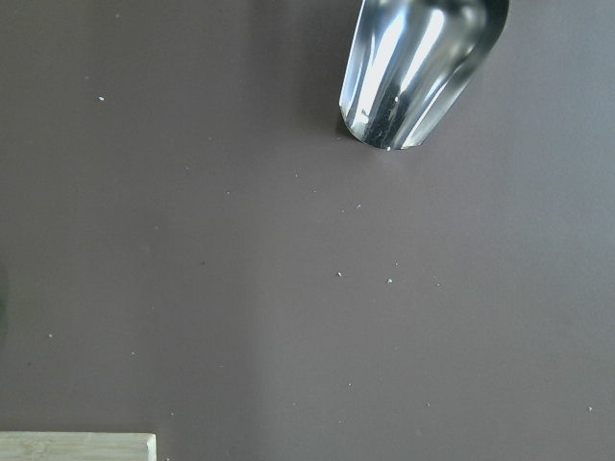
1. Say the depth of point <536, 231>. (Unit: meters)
0.345
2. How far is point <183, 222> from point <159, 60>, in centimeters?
12.4
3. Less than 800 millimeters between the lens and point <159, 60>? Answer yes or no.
Yes.
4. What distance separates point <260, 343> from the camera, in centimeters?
34.6
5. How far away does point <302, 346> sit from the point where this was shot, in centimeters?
34.6
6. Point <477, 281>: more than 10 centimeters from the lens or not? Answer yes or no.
Yes.
